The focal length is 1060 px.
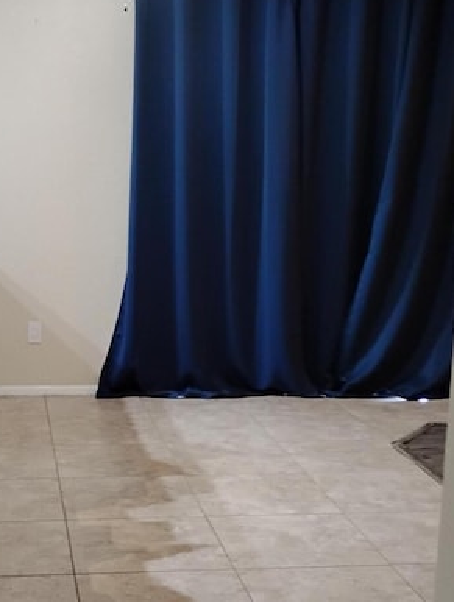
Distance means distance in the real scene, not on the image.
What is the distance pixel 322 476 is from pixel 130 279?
159 cm

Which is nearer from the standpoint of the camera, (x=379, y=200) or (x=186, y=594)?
(x=186, y=594)

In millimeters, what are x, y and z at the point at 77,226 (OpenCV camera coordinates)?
(-748, -367, 5298)

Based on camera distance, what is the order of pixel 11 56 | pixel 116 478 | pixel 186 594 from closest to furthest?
1. pixel 186 594
2. pixel 116 478
3. pixel 11 56

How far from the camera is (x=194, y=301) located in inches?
208

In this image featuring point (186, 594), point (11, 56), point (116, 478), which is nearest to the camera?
point (186, 594)

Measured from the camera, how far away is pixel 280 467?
4.26m

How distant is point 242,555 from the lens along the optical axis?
3259 millimetres

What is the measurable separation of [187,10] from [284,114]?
667 mm

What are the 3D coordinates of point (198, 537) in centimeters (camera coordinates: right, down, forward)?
(-9, 77, 341)

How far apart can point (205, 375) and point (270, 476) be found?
4.27ft

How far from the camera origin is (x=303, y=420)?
5013 millimetres

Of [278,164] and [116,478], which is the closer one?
[116,478]

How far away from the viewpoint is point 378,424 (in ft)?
16.4

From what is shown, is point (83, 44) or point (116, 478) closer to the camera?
point (116, 478)

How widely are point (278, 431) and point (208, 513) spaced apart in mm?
1199

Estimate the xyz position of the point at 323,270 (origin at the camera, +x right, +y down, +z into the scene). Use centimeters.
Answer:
(48, -15, 542)

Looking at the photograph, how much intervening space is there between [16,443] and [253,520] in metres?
1.31

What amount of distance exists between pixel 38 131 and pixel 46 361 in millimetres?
1139

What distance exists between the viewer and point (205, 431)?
475cm

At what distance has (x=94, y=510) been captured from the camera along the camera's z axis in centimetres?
362

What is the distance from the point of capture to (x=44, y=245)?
5.28 meters

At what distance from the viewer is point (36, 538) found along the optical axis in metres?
3.31
